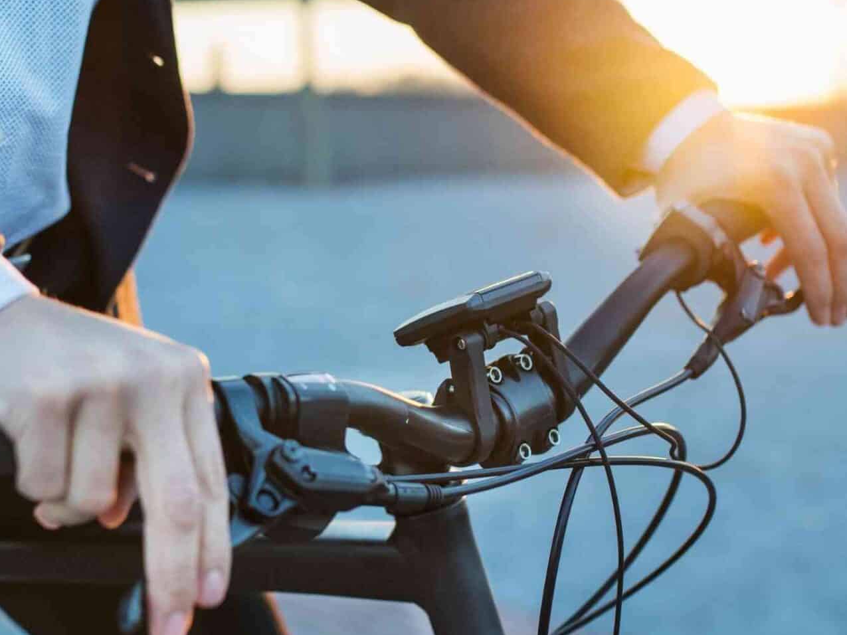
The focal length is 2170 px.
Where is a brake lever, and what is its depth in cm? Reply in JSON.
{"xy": [746, 313], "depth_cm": 147.7}
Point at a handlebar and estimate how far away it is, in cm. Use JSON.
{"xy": [377, 406], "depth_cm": 117.4}
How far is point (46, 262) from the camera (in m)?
1.550
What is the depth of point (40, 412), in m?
1.001
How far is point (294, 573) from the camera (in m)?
1.385
